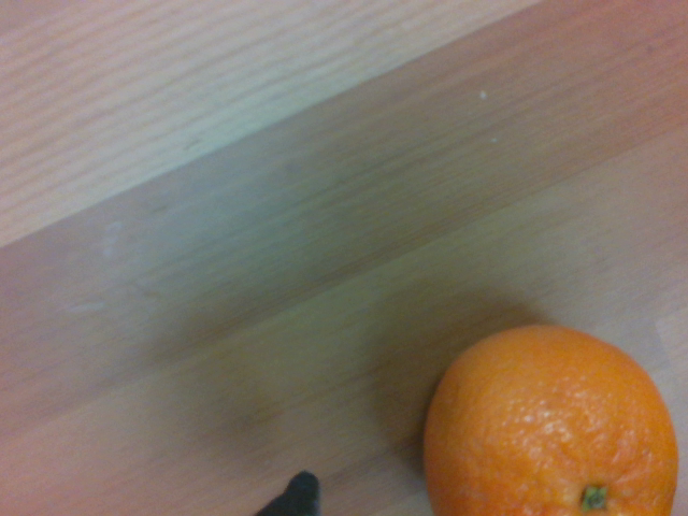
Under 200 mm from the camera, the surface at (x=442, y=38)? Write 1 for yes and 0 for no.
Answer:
1
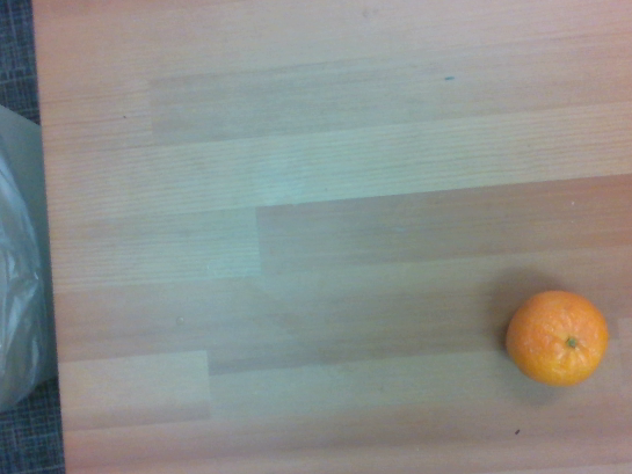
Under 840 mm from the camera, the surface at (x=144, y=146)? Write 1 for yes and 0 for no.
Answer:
1
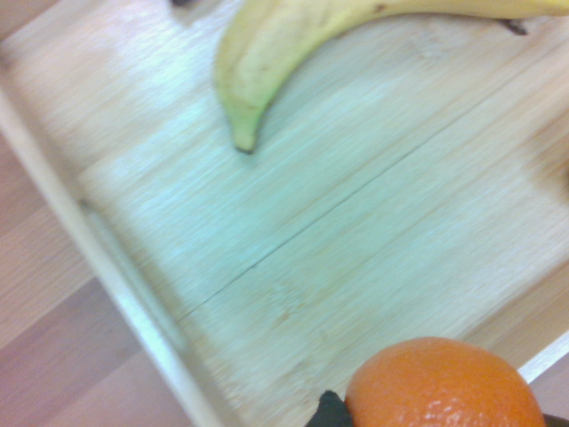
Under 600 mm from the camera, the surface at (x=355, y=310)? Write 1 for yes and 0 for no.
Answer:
1
